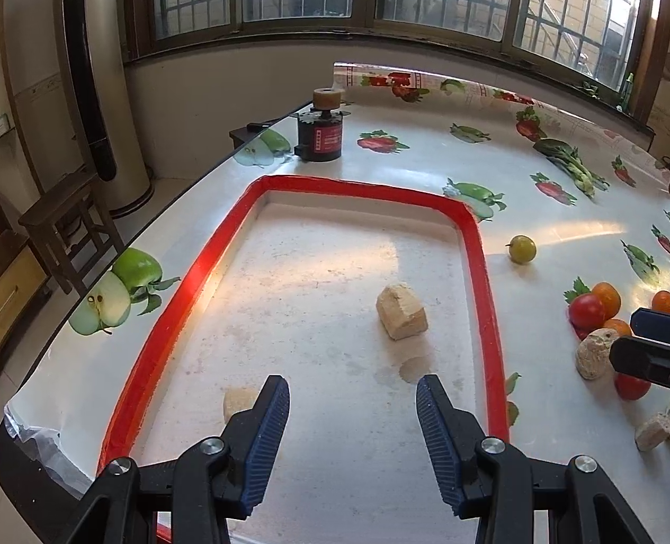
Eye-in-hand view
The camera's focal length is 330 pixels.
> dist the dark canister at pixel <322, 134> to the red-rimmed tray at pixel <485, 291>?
Straight line: 10.8 in.
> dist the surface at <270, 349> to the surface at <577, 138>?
Straight line: 29.4 in.
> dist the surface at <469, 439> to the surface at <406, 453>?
Straight line: 3.9 in.
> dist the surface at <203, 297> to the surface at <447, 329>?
Straight line: 7.1 in.
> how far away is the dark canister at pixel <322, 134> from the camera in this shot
Its depth is about 14.9 in.
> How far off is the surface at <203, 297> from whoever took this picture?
Close to 9.0 in.
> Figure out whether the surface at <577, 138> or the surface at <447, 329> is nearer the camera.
The surface at <447, 329> is closest.
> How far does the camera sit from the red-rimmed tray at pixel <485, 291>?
Somewhere near 8.4 in.
